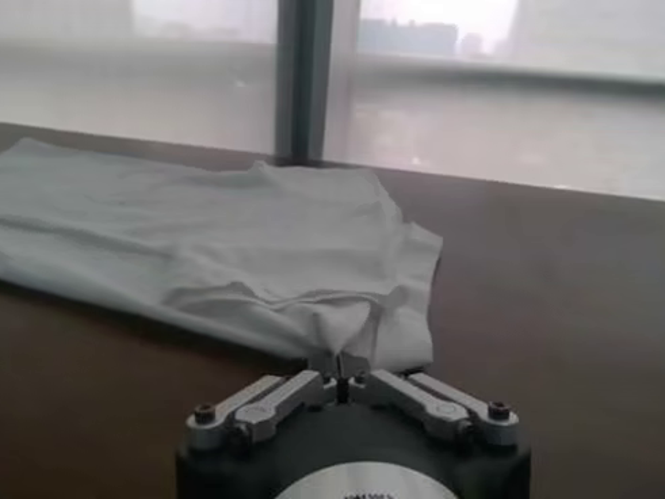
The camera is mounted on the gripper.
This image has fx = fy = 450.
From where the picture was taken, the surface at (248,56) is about 841 millimeters away.
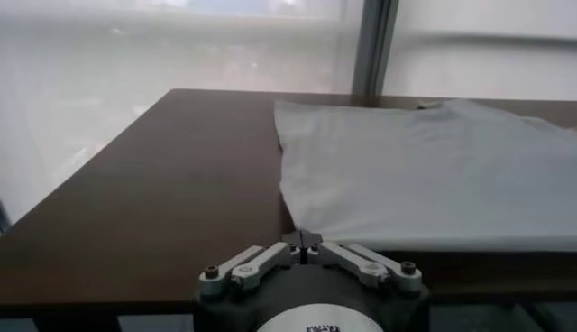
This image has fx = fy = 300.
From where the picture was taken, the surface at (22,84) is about 875 millimeters away.
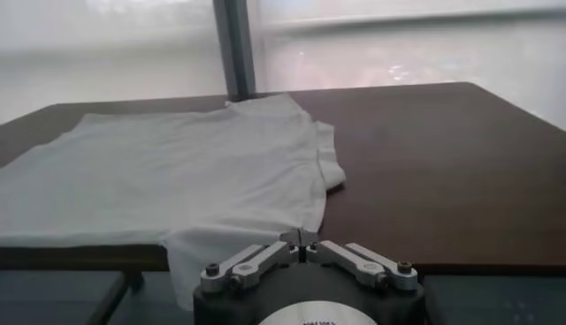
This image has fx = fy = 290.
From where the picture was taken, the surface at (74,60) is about 933 millimeters away.
